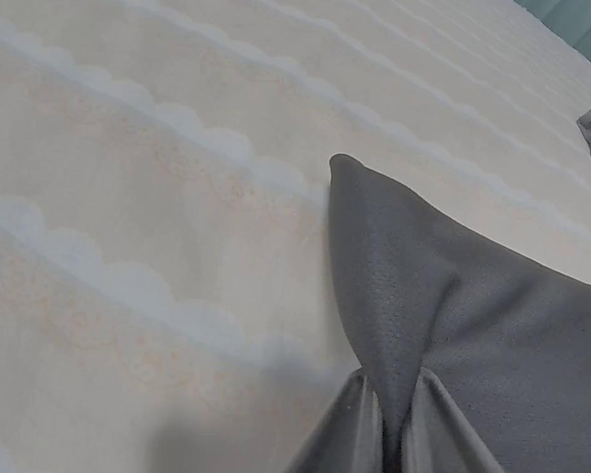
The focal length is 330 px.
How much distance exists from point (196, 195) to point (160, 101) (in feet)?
0.191

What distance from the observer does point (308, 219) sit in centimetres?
14.9

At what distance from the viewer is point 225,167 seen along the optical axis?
0.151 meters

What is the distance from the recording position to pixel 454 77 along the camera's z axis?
263 mm

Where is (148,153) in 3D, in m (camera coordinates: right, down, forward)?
(-0.066, -0.035, 0.143)

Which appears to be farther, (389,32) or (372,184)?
(389,32)

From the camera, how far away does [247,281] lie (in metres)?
0.130

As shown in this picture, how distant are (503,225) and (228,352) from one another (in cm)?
18.0

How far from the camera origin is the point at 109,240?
0.122 metres

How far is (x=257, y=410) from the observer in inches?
4.28

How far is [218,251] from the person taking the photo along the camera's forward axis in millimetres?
132

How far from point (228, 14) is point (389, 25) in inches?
6.51

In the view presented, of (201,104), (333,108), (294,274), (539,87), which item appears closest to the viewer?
(294,274)

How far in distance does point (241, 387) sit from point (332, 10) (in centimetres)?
29.1

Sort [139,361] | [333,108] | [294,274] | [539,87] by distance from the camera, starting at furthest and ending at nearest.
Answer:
[539,87], [333,108], [294,274], [139,361]

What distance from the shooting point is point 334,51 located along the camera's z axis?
0.219 meters

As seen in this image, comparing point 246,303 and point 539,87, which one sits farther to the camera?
point 539,87

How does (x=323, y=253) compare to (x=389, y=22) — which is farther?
(x=389, y=22)

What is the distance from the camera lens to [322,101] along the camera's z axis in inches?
7.44

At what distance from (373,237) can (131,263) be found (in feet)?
0.304

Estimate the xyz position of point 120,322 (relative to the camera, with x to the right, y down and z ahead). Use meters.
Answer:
(-0.061, 0.030, 0.111)

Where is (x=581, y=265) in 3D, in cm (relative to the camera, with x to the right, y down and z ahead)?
(21.9, 2.9, 19.2)

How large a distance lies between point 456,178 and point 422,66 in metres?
0.130
